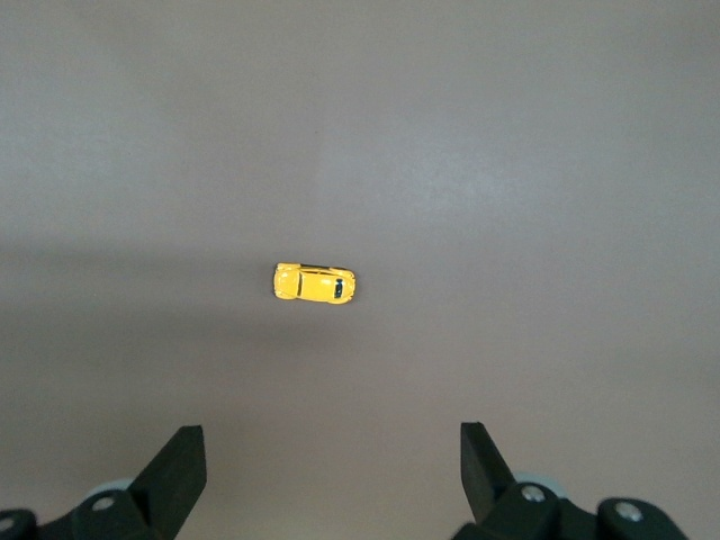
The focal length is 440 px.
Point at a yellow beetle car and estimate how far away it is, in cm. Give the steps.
Location: (316, 284)
Edges: (275, 279), (354, 287)
Size in the image = √((354 - 275)² + (287 - 279)²) = 79 px
Actual size ≈ 10.2 cm
Depth = focal length · actual size / size in the image = 440 · 10.2 / 79 = 56.8 cm
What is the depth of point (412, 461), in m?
0.62
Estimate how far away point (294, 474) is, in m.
0.62
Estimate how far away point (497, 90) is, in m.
0.55
